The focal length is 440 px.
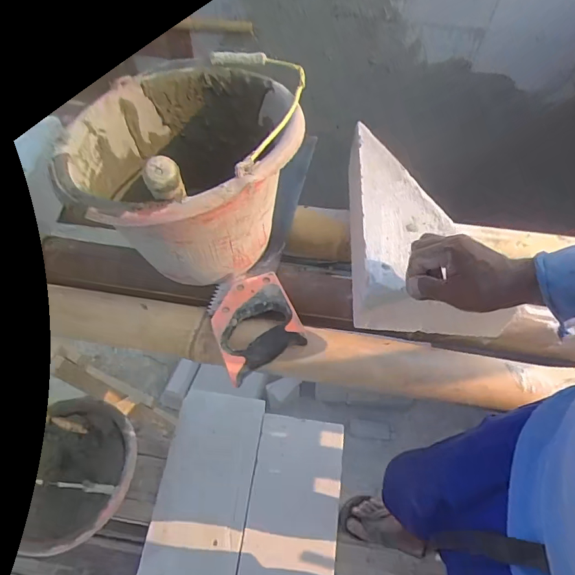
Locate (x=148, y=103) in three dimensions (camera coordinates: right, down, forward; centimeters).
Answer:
(-19.3, -25.6, 61.4)

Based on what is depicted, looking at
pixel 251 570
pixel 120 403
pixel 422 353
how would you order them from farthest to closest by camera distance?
pixel 120 403
pixel 251 570
pixel 422 353

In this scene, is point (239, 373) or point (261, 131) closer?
point (239, 373)

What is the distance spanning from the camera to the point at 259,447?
104.1cm

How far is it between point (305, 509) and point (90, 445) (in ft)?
1.676

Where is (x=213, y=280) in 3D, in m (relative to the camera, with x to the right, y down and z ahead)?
(-0.104, -0.010, 0.620)

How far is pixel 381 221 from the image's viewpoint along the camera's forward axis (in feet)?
2.010

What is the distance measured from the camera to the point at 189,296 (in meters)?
0.656

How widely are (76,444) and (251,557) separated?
457 millimetres

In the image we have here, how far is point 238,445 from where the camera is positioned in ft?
3.381

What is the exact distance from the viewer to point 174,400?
2.682m

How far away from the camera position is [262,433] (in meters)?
1.049

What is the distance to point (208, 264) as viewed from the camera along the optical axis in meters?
0.579

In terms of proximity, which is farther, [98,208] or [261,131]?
[261,131]

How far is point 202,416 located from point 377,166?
0.696m

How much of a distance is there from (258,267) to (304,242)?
10.9 cm

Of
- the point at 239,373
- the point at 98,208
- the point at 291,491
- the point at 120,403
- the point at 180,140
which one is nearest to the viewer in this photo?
the point at 98,208

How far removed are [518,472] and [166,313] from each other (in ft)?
1.496

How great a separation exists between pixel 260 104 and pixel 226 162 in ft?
0.320

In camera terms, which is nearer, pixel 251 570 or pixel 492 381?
pixel 492 381

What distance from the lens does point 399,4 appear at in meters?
2.045

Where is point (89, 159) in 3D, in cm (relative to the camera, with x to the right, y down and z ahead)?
(-25.6, -16.5, 57.1)

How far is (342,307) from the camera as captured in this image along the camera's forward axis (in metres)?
0.644
